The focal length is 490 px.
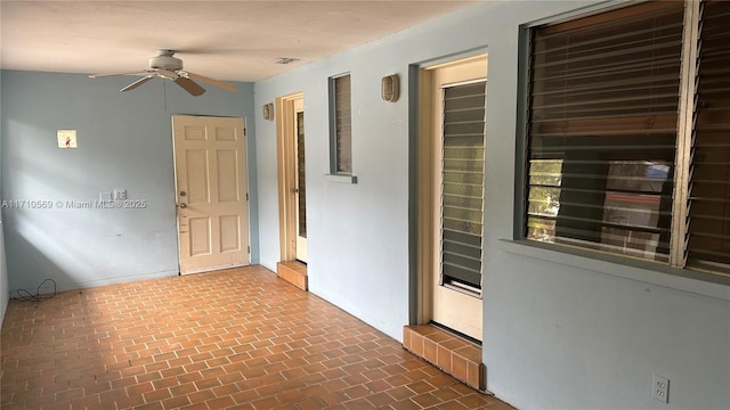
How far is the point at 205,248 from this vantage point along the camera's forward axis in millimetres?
6074

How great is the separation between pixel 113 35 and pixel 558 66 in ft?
9.79

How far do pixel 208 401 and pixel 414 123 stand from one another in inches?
88.5

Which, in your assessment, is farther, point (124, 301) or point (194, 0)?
point (124, 301)

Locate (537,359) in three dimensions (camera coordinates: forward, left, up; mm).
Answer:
(2684, -939, -840)

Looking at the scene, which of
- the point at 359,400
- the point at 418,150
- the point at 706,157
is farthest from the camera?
the point at 418,150

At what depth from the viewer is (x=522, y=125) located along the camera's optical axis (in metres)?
2.72

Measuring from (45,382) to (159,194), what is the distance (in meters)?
2.87

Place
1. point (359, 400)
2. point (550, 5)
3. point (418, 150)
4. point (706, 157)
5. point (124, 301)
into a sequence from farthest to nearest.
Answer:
point (124, 301)
point (418, 150)
point (359, 400)
point (550, 5)
point (706, 157)

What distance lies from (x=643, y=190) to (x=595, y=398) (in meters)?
1.02

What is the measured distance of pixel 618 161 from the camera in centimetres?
234

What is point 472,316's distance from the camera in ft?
10.9

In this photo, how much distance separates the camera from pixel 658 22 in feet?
7.02

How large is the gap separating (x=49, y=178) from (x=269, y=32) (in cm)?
323

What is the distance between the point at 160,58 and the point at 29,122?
2115mm

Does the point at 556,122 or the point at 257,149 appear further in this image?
the point at 257,149

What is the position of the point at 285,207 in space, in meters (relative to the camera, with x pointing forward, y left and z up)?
(5.76, 0.92, -0.03)

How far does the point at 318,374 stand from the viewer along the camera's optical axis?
3264mm

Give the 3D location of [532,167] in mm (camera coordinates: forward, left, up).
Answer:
(2736, -926, 205)

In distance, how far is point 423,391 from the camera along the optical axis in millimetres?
3025

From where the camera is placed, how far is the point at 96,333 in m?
4.04

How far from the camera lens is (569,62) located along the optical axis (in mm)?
2533

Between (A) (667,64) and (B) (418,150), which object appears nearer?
(A) (667,64)
